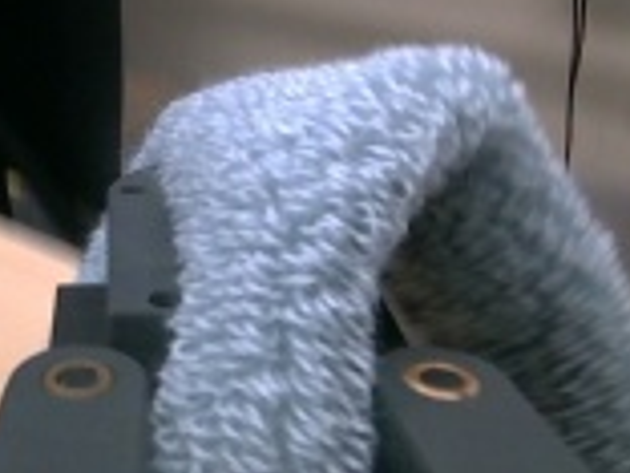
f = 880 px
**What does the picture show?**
A close-up of a fluffy, light blue-grey cloth draped between the dark jaws of a gripper.

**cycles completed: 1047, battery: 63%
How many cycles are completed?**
1047 cycles

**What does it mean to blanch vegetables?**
Boil briefly, then cool in ice water.

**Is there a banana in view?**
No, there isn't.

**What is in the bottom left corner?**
It is a dark grey gripper part with a copper-coloured ring around a hole.

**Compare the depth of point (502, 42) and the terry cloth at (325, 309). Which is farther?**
point (502, 42)

